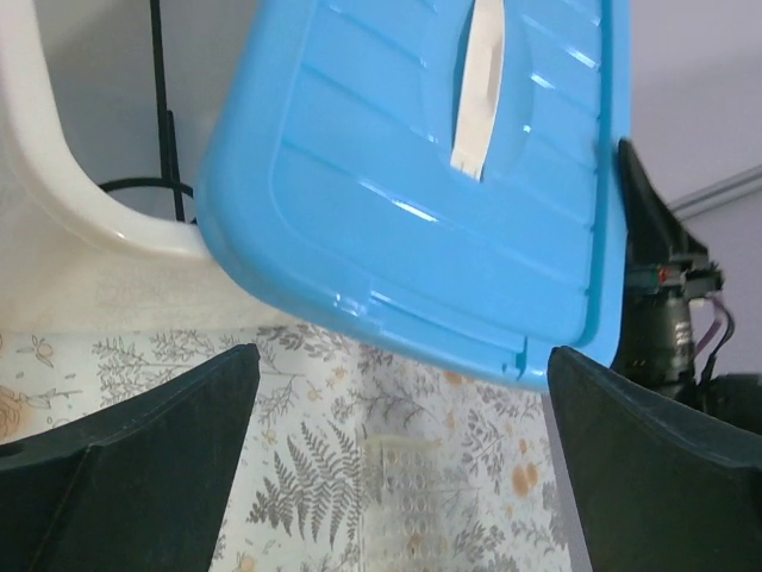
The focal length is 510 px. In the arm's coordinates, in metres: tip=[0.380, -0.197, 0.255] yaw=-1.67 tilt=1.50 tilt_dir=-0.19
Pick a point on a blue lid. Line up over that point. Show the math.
Blue lid: at (453, 267)
Where the gripper would land: (63, 482)
Offset right in the picture ≈ 0.058 m
Offset up in the picture ≈ 0.074 m
Picture right, in the arm's axes = (cos(yaw), sin(yaw)) = (cos(-1.67), sin(-1.67)) = (-0.099, -0.995)
Picture up, in the arm's axes = (-sin(yaw), cos(yaw)) = (0.995, -0.099)
Move = offset right · picture right + offset up · picture up = 0.058 · (-0.099, -0.995) + 0.074 · (0.995, -0.099) = (0.068, -0.065) m
Target = tip + move = (0.380, -0.197) + (0.068, -0.065) = (0.448, -0.262) m
Distance to move = √(0.068² + (-0.065)²) = 0.094 m
Lined up to begin with (within 0.02 m)? 0.094 ≥ 0.02, so no
